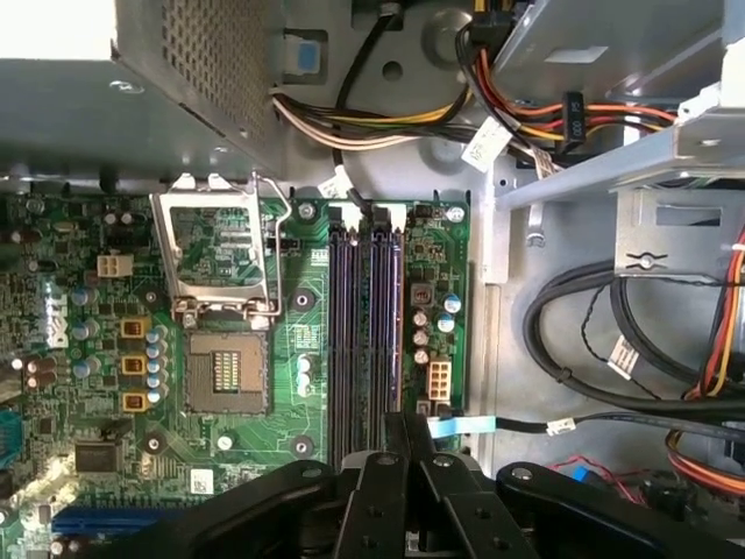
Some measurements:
Input: What's the open processor socket's width?
[A] 1.1 centimeters [B] 4.0 centimeters [C] 2.1 centimeters
Output: [B]
Input: If you measured straight from the open processor socket @ (x=227, y=362) to the ram @ (x=396, y=326) with a ruler, what would you get?
[A] 18.4 centimeters [B] 8.7 centimeters [C] 4.1 centimeters [D] 39.0 centimeters
Output: [B]
Input: How far away does the small white connector sit from the point where this was shot?
[A] 44.3 centimeters [B] 10.8 centimeters [C] 21.8 centimeters [D] 89.8 centimeters
Output: [C]
